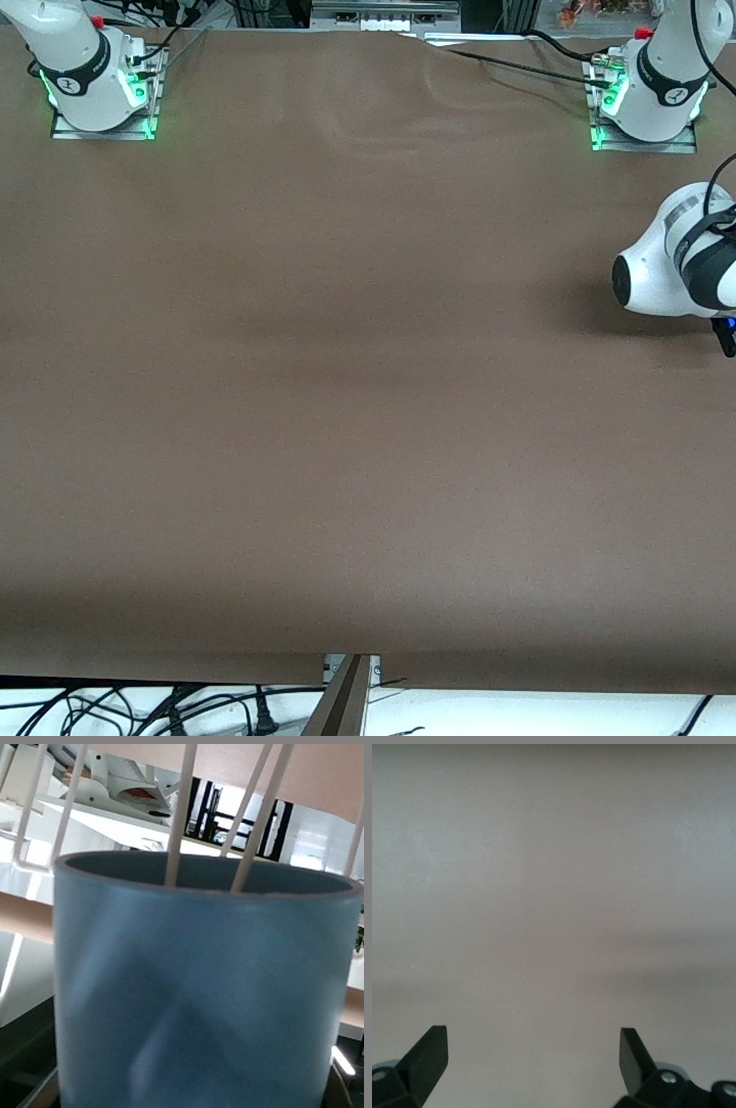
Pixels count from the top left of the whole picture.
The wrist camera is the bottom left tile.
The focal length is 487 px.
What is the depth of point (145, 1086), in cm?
11.0
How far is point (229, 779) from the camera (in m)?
0.593
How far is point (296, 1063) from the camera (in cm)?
11.8
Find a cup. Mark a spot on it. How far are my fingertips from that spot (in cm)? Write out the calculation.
Where the fingertips would meet: at (198, 1075), depth ≈ 16.4 cm
Cup: at (200, 1018), depth ≈ 10.6 cm
Ahead = object depth - fingertip depth = 10.6 - 16.4 = -5.8 cm
Right of the fingertips ≈ 0.4 cm
Down from the fingertips ≈ -3.5 cm
Straight-line distance = sqrt(ahead^2 + right^2 + down^2) = sqrt((-5.8)^2 + 0.4^2 + (-3.5)^2) = 6.8 cm
